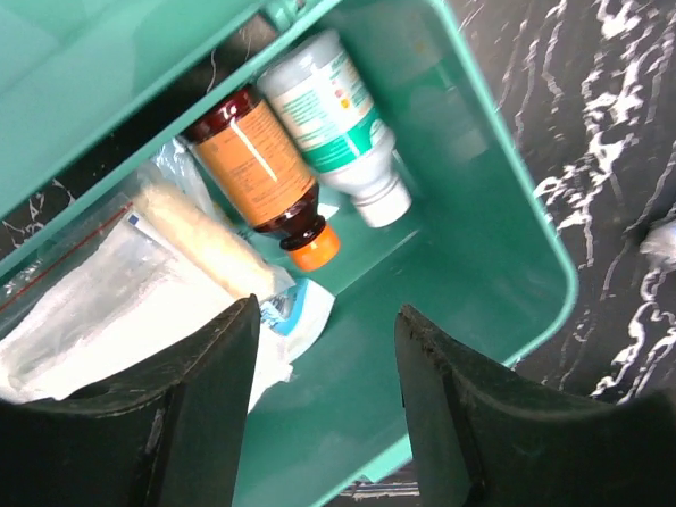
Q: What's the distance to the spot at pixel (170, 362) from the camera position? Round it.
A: approximately 0.09 m
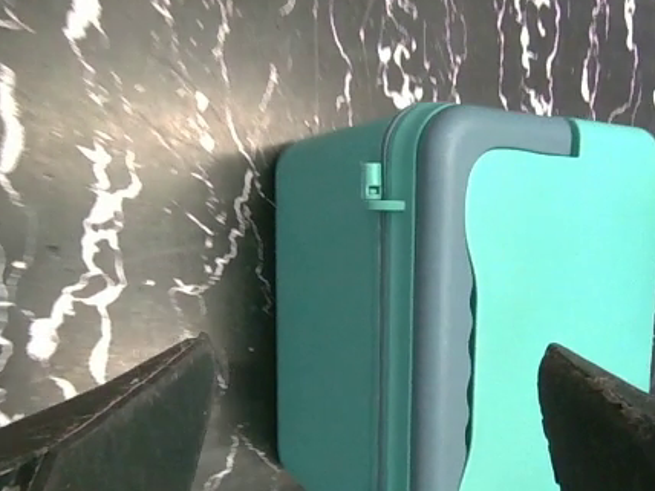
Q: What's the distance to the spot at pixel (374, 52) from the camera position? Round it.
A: approximately 0.38 m
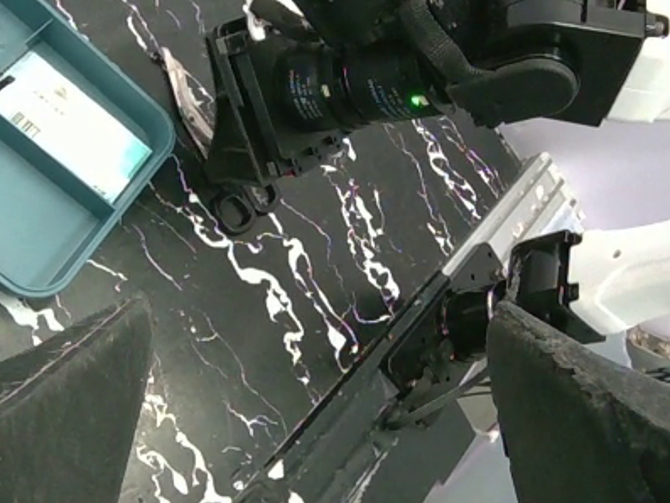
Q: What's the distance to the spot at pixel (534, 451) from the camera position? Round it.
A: approximately 0.12 m
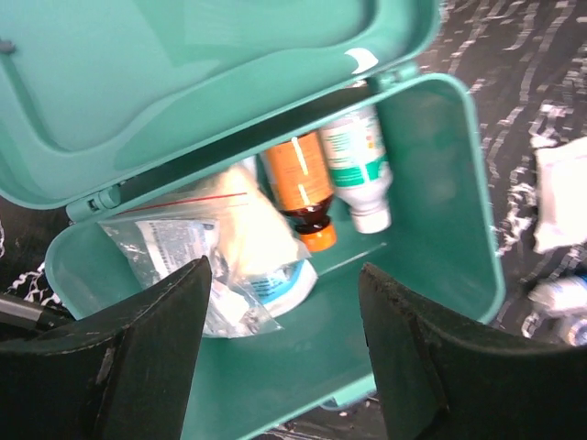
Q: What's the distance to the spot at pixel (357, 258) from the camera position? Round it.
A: approximately 0.33 m
